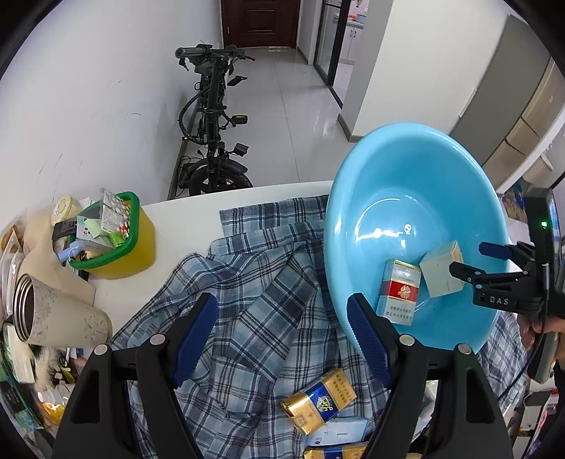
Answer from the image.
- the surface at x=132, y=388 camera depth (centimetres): 19
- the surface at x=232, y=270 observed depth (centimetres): 29
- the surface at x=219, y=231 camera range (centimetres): 32
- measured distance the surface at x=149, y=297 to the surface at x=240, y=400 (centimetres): 20
